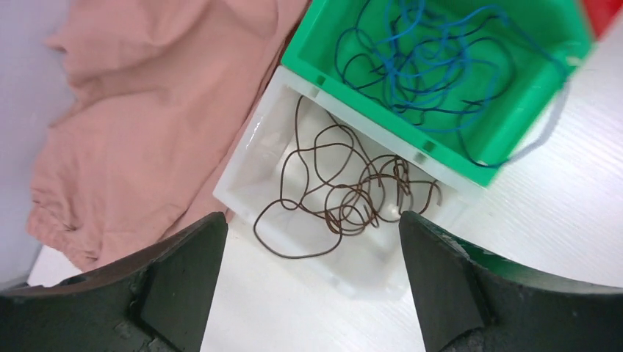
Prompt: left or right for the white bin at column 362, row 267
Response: right

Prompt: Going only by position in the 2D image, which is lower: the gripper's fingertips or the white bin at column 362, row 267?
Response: the white bin at column 362, row 267

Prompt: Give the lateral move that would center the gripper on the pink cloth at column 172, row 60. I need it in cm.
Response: left 14.8 cm

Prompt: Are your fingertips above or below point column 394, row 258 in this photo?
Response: above

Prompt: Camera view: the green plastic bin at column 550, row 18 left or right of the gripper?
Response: right

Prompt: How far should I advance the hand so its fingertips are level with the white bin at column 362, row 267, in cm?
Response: ~3.1 cm

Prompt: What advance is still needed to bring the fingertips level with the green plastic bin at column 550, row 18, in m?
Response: ~0.120 m

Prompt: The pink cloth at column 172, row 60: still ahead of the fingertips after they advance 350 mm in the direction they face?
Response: nope

